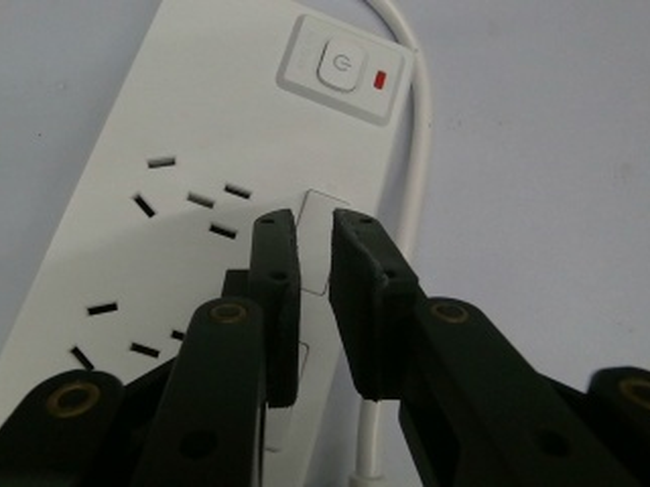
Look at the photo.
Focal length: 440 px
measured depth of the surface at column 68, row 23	14.8cm
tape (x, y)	Not visible
